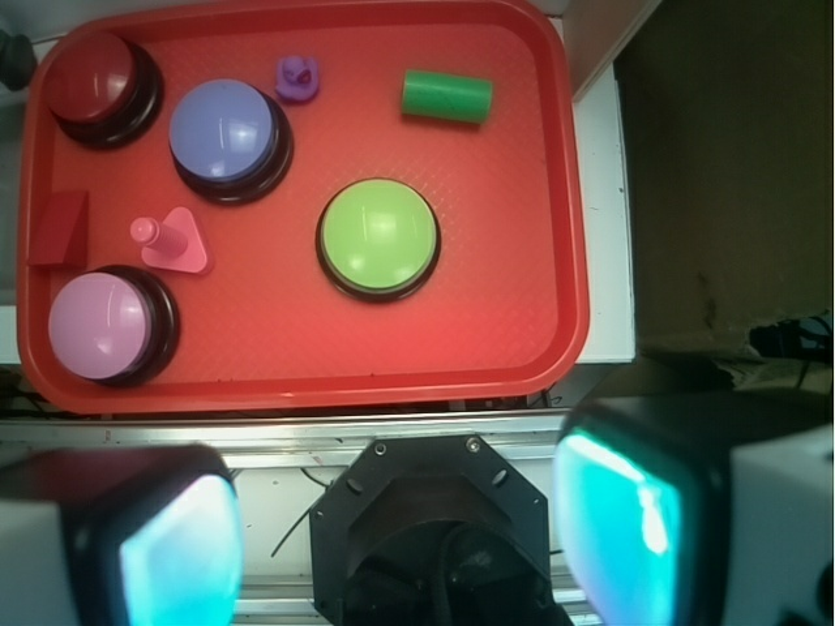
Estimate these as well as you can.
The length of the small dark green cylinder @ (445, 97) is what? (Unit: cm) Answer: 6.0 centimetres.
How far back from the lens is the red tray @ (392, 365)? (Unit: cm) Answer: 29.7 centimetres.
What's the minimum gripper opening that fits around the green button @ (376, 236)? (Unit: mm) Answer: 77 millimetres.
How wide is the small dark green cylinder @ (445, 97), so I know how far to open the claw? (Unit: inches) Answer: 1.1 inches.
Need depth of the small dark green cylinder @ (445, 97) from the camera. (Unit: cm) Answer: 28.8 centimetres.
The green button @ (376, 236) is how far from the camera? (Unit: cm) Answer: 27.6 centimetres.
